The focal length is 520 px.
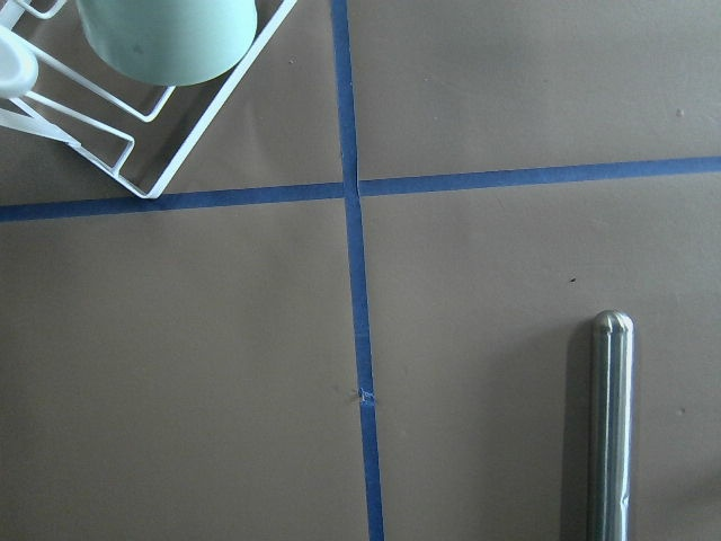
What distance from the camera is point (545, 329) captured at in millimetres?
336

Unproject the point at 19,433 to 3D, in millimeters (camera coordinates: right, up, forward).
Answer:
(-222, -104, 339)

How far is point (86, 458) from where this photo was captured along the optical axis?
13.42 inches

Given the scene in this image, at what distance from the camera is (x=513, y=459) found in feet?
1.129

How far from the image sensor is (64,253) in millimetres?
328

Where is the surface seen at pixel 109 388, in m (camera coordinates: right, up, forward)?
(-0.161, -0.074, 0.336)

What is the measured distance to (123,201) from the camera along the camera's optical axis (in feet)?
1.065

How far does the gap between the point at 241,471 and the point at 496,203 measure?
0.238 meters

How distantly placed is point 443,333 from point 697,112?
0.683 feet

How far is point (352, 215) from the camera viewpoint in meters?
0.327

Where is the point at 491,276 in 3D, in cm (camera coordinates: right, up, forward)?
(8.3, -0.2, 33.2)

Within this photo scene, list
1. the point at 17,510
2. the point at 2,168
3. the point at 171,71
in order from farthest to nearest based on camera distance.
the point at 17,510 > the point at 2,168 > the point at 171,71

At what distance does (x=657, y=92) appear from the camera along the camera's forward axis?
12.63 inches

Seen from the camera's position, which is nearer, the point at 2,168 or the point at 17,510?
the point at 2,168

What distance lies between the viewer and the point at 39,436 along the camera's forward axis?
13.35 inches

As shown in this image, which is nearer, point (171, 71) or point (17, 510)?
point (171, 71)

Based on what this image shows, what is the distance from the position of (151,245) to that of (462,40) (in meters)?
0.229

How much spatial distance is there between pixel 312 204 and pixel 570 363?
194mm

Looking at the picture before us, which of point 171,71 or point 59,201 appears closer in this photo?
point 171,71

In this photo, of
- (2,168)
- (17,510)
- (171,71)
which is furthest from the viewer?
(17,510)

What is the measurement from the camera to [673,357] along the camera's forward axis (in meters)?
0.339

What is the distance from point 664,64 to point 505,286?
0.166 meters

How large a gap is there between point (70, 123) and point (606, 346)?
0.355m
